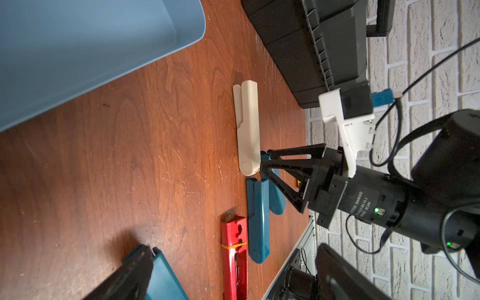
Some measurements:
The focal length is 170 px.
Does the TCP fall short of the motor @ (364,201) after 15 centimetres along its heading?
No.
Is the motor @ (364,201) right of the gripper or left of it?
Right.
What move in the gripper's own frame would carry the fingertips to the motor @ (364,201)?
13.8 centimetres to the right, 3.7 centimetres down and 7.8 centimetres forward.
